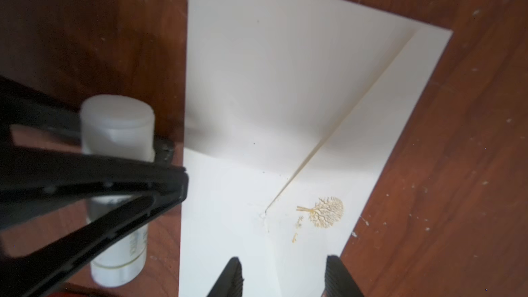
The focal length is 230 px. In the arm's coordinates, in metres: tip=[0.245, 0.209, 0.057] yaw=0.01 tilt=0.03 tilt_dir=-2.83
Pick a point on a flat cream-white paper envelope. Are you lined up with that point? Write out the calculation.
Flat cream-white paper envelope: at (289, 81)
Spot straight below the gripper: (283, 191)
Offset right in the picture ≈ 0.003 m
Offset up in the picture ≈ 0.061 m
Picture right, in the arm's axes = (cos(yaw), sin(yaw)) = (cos(0.01), sin(0.01)) = (1.000, 0.010)
Picture up, in the arm's axes = (-sin(yaw), cos(yaw)) = (-0.010, 1.000)
Move = offset right × picture right + offset up × picture up = 0.003 × (1.000, 0.010) + 0.061 × (-0.010, 1.000) = (0.002, 0.061) m
Goal = tip + move = (0.245, 0.209) + (0.002, 0.061) = (0.247, 0.270) m
Length of the move = √(0.002² + 0.061²) = 0.061 m
Lined up (within 0.02 m)? 0.061 ≥ 0.02, so no
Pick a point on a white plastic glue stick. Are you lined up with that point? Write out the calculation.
White plastic glue stick: at (118, 131)
Spot straight below the gripper: (283, 191)
Offset right in the picture ≈ -0.060 m
Offset up in the picture ≈ 0.052 m
Picture right, in the arm's axes = (cos(yaw), sin(yaw)) = (cos(0.01), sin(0.01)) = (1.000, 0.010)
Picture up, in the arm's axes = (-sin(yaw), cos(yaw)) = (-0.010, 1.000)
Move = offset right × picture right + offset up × picture up = -0.060 × (1.000, 0.010) + 0.052 × (-0.010, 1.000) = (-0.061, 0.051) m
Goal = tip + move = (0.245, 0.209) + (-0.061, 0.051) = (0.184, 0.260) m
Length of the move = √((-0.061)² + 0.051²) = 0.080 m
Lined up (within 0.02 m)? 0.080 ≥ 0.02, so no
